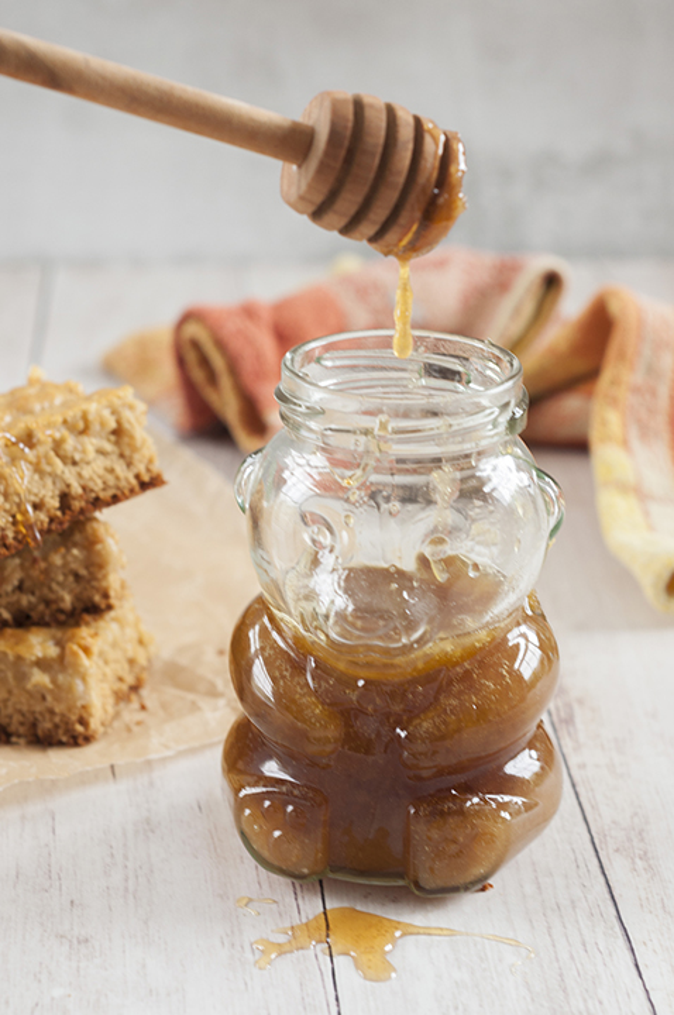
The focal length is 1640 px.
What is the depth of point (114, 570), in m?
0.42
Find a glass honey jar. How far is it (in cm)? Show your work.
Pixel: (396, 618)
Edges: (388, 880), (418, 334)
Apparent size = sqrt((418 - 388)^2 + (880 - 334)^2) = 547 px
Real size ≈ 12.2 cm
Depth = focal length * real size / apparent size = 1640 * 12.2 / 547 = 36.6 cm
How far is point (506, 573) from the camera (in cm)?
36.7
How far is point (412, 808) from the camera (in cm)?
36.1
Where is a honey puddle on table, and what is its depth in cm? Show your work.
Pixel: (360, 940)
Edges: (253, 943), (529, 946)
Apparent size = sqrt((529 - 253)^2 + (946 - 943)^2) = 276 px
Real size ≈ 6.0 cm
Depth = focal length * real size / apparent size = 1640 * 6.0 / 276 = 35.7 cm
